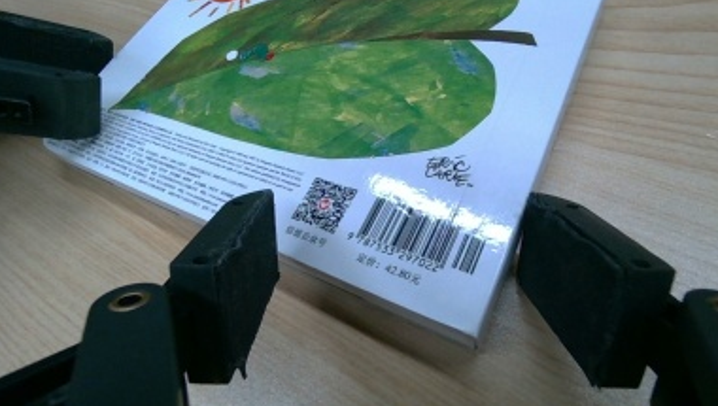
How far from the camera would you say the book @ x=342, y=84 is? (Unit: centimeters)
13
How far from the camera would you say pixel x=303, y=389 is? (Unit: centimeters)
11
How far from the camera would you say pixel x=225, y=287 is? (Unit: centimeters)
7
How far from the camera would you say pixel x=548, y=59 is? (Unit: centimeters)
11
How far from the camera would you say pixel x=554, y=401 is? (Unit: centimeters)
9
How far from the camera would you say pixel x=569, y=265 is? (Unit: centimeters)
8
